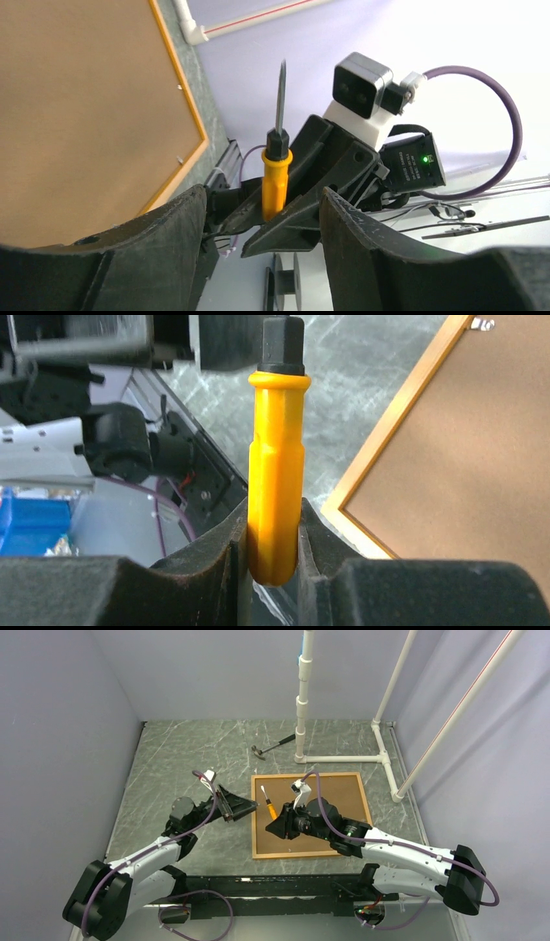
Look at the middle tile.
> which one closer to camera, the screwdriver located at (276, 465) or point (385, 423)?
the screwdriver located at (276, 465)
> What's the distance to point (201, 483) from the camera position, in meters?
roughly 0.452 m
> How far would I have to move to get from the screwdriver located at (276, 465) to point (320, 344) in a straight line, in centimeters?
roughly 29.8 cm
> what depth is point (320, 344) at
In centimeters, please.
roughly 35.5 cm
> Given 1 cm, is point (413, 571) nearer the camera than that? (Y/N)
N
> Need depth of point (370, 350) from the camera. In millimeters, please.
roughly 313 mm
